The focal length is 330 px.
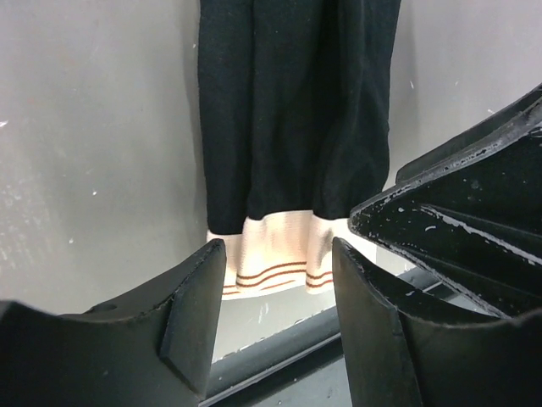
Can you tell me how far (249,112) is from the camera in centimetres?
15.0

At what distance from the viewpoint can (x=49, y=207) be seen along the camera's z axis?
136 mm

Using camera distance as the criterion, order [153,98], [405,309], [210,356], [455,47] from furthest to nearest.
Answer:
[455,47] → [153,98] → [210,356] → [405,309]

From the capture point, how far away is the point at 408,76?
0.19 metres

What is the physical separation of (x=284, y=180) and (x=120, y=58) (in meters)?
0.09

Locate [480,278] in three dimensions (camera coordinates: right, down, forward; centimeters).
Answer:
(7.3, 2.6, 11.6)

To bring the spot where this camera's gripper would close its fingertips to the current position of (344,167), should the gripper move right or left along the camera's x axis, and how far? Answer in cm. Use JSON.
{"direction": "right", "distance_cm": 3.2}

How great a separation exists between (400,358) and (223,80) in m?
0.12

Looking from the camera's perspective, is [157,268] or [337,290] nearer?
[337,290]

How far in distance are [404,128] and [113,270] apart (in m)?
0.18

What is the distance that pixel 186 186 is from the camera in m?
0.16

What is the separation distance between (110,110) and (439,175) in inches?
5.14

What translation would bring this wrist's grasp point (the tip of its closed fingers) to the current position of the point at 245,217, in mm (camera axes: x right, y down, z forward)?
(-15, -13, 6)

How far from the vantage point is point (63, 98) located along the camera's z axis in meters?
0.13

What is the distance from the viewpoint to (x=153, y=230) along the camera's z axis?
0.15 meters

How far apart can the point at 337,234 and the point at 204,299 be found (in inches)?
2.93

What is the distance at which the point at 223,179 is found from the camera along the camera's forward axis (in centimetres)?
15.2

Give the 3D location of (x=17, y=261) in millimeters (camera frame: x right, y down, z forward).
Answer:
(-107, 24, 135)

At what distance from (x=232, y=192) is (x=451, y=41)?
166mm

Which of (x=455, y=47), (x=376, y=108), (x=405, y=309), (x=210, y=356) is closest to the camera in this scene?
(x=405, y=309)

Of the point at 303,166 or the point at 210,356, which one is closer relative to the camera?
the point at 210,356

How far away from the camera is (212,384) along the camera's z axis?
20.0 centimetres

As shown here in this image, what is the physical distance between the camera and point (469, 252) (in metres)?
0.12

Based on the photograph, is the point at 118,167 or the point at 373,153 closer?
the point at 118,167

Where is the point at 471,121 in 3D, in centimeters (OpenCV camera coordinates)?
(13.3, -5.6, 22.3)

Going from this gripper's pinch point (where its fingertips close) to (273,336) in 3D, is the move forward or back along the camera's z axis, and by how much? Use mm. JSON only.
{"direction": "forward", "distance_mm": 50}

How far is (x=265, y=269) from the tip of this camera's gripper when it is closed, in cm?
1.6
